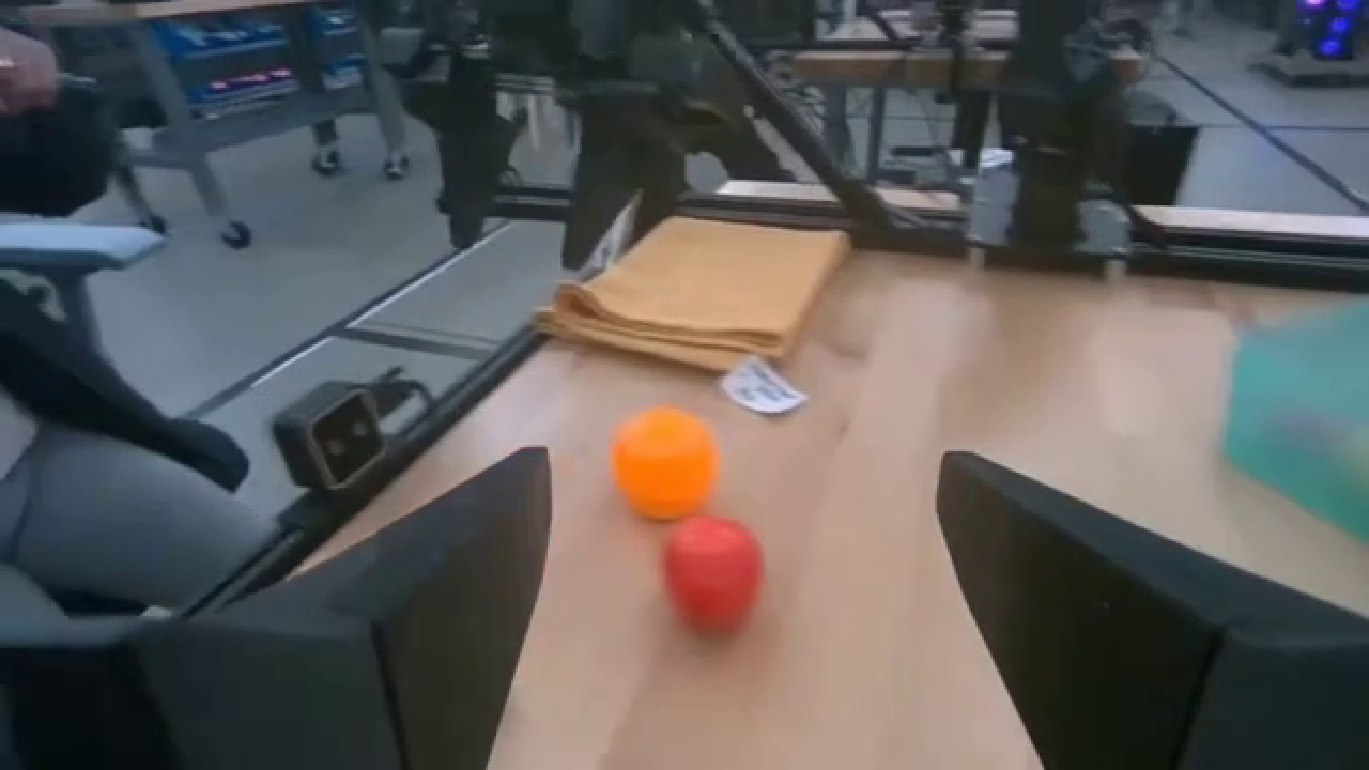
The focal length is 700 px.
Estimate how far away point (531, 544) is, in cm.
9.3
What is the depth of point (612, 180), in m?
0.309
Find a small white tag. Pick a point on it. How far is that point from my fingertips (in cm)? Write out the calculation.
Where the fingertips would meet: at (750, 495), depth ≈ 10.9 cm
Small white tag: at (754, 383), depth ≈ 44.7 cm
Ahead = object depth − fingertip depth = 44.7 − 10.9 = 33.8 cm
Right of the fingertips ≈ 3.5 cm
Down from the fingertips ≈ -1.4 cm
Total distance = √(ahead² + right² + down²) = √(33.8² + 3.5² + (-1.4)²) = 34.0 cm
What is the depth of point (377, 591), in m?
0.063
